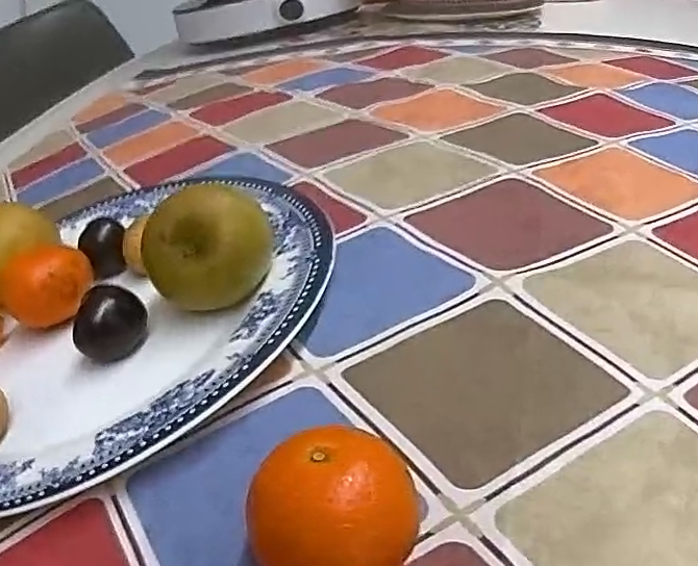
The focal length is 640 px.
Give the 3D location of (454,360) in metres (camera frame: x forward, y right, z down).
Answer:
(0.201, 0.033, 0.024)

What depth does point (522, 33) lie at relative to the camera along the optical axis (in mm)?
608

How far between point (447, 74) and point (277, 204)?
26.0 centimetres

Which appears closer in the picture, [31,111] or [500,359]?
[500,359]

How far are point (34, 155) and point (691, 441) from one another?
22.56 inches

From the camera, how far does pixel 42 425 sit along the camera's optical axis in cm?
20.6

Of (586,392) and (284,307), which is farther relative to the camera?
(284,307)

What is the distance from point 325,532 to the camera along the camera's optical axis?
0.122 m

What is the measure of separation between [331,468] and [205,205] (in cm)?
12.7

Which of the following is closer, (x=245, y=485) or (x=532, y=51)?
(x=245, y=485)

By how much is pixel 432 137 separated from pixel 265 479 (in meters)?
0.275

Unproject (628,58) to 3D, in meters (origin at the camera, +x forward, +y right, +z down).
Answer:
(0.509, 0.236, -0.213)

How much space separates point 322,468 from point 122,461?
0.070 m

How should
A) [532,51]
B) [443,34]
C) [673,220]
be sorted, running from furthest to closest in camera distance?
[443,34] > [532,51] > [673,220]

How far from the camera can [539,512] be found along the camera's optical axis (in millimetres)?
147

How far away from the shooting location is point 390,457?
5.33 inches

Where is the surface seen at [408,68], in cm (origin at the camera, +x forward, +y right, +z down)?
(51.9, 4.7, -18.4)

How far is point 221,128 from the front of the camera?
45.6 cm

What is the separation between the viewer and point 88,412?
0.207 m

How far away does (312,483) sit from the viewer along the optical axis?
0.418 ft

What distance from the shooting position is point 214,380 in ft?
0.629

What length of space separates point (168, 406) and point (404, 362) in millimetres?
75

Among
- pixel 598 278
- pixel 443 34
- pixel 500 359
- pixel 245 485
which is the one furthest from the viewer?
pixel 443 34
